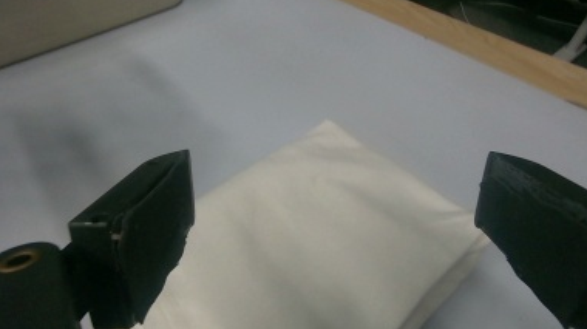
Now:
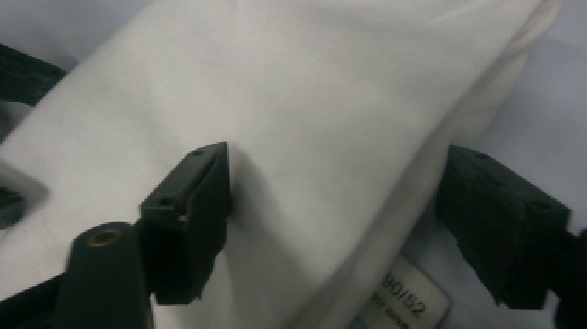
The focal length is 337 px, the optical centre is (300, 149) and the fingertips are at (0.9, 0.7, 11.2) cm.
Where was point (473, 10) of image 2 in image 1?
[450, 226]
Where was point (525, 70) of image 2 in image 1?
[479, 259]
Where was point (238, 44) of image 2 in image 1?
[316, 204]
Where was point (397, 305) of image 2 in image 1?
out of view
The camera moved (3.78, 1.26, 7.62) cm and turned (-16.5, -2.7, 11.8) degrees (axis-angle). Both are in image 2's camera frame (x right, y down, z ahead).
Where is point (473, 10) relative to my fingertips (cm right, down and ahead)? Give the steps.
In image 1: (450, 226)
Lens distortion: small
Without the rotation = (450, 226) rotated by (16.5, 2.7, -11.8) degrees = (471, 95)
Shift in y = 95 - 10 = 85 px
Pixels from centre = 95 - 149 = -54 px
Depth = (focal length * move down - pixels from centre * move ahead) / shift = (337 * 1.26 - (-54) * 7.62) / 85 = (424.62 - (-411.48)) / 85 = 836.1 / 85 = 9.8 cm
Right of the camera = (x - centre x) * depth / focal length = (473 - 300) * 9.8 / 337 = 5.0 cm
Down from the camera = (y - centre y) * depth / focal length = (10 - 149) * 9.8 / 337 = -4.0 cm
From the fingertips = (right, down, depth) - fingertips = (5.0, -4.0, 9.8) - (0.9, 0.7, 11.2) = (4.1, -4.7, -1.4) cm
Between the fingers? no
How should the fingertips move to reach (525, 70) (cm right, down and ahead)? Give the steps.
In image 1: (479, 259)
Lens distortion: small
Without the rotation = (479, 259) rotated by (16.5, 2.7, -11.8) degrees = (502, 121)
Shift in y = 121 - 70 = 51 px
Pixels from centre = 121 - 149 = -28 px
Depth = (focal length * move down - pixels from centre * move ahead) / shift = (337 * 1.26 - (-28) * 7.62) / 51 = (424.62 - (-213.36)) / 51 = 637.98 / 51 = 12.5 cm
Right of the camera = (x - centre x) * depth / focal length = (525 - 300) * 12.5 / 337 = 8.3 cm
Down from the camera = (y - centre y) * depth / focal length = (70 - 149) * 12.5 / 337 = -2.9 cm
From the fingertips = (right, down, depth) - fingertips = (8.3, -2.9, 12.5) - (0.9, 0.7, 11.2) = (7.4, -3.6, 1.3) cm
Between the fingers? no
